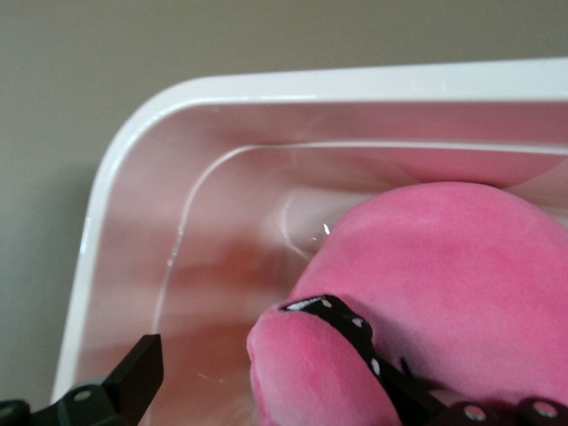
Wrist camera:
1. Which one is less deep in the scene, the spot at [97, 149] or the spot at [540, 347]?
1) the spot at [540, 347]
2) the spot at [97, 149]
1
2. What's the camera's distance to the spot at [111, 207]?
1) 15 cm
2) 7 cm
1
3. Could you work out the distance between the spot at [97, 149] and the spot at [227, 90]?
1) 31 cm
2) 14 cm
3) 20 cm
1
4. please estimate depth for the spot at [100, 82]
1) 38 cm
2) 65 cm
1
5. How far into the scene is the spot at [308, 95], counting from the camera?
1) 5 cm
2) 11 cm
2
